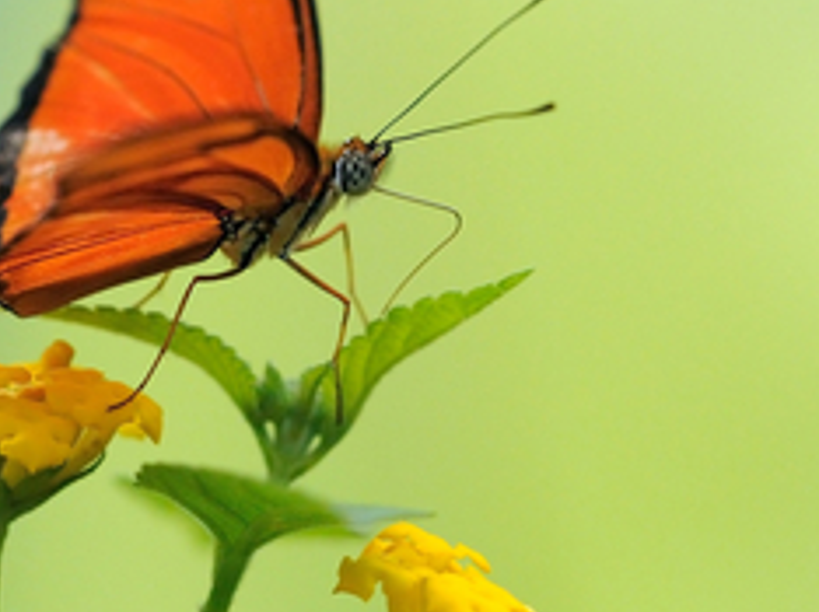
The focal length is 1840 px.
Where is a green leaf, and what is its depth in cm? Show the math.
Pixel: (257, 505)
Edge pixels: (138, 484), (421, 515)
Span in the image = sqrt((421 - 138)**2 + (515 - 484)**2) = 285 px
True span ~ 2.3 cm
Distance from the camera = focal length * true span / span in the image = 1840 * 2.3 / 285 = 14.8 cm
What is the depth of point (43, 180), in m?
0.165
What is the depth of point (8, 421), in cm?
15.5
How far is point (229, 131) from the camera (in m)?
0.166
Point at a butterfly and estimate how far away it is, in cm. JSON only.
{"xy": [169, 85], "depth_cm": 17.5}
